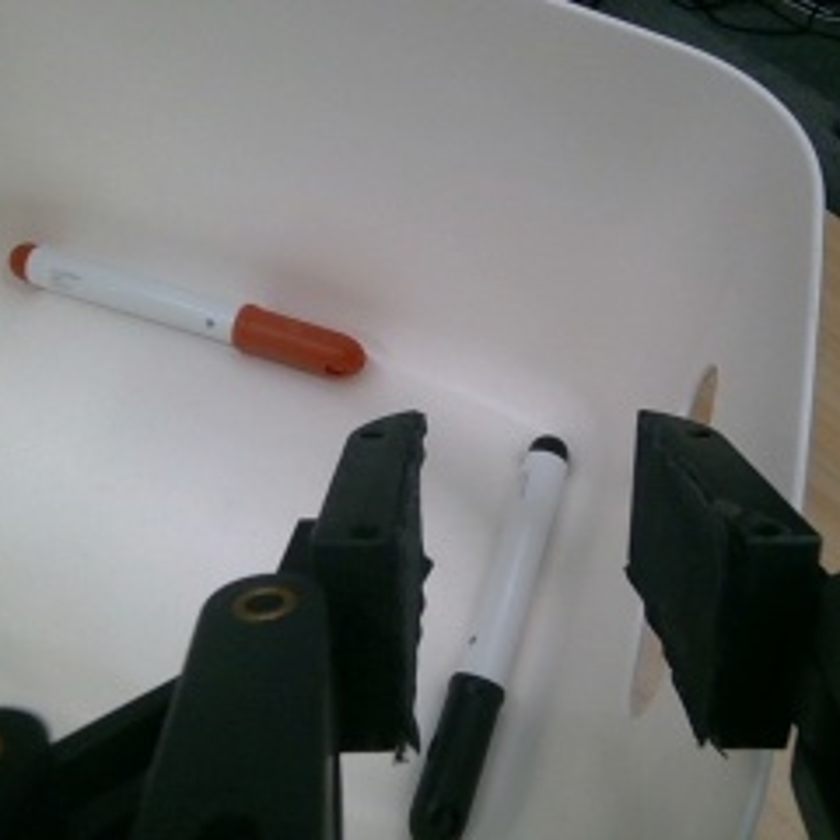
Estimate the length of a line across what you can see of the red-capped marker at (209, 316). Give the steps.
True size ~ 13.4 cm
Edges: (10, 255), (361, 363)
Size in pixels = sqrt((361 - 10)**2 + (363 - 255)**2) = 367 px
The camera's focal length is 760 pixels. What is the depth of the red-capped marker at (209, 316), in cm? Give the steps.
Depth = focal length * true size / size in pixels = 760 * 13.4 / 367 = 27.7 cm
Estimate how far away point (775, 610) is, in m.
0.074
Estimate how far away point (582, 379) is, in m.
0.263
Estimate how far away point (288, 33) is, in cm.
19.8
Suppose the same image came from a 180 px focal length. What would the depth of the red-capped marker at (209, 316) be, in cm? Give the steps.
Depth = focal length * true size / size in pixels = 180 * 13.4 / 367 = 6.6 cm
